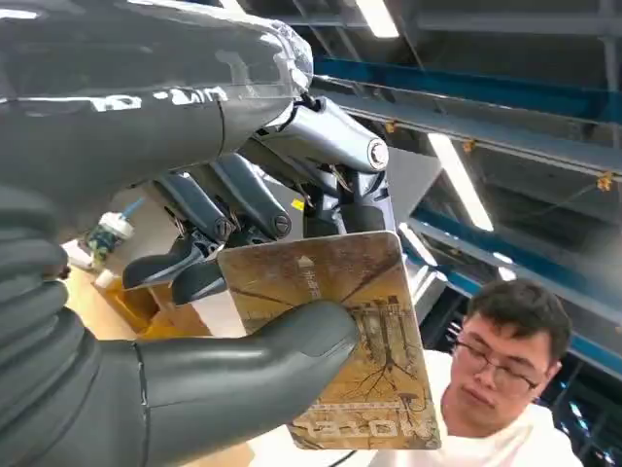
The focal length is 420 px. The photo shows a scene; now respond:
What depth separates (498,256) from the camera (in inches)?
146.34

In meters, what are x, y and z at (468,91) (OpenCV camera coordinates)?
(0.991, -0.889, 2.527)

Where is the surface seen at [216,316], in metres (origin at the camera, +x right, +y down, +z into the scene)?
(-0.205, 0.182, 0.936)

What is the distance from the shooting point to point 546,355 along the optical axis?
58.7cm

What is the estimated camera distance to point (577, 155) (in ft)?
7.01

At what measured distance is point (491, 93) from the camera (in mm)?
2427

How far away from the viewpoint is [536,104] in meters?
2.22

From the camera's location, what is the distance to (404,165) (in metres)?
0.56

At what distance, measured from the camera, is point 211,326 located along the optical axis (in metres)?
0.93

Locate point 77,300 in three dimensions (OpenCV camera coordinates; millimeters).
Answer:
(-435, 125, 821)

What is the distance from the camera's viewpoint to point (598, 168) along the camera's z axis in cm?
205.7

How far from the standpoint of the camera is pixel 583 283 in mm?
3263
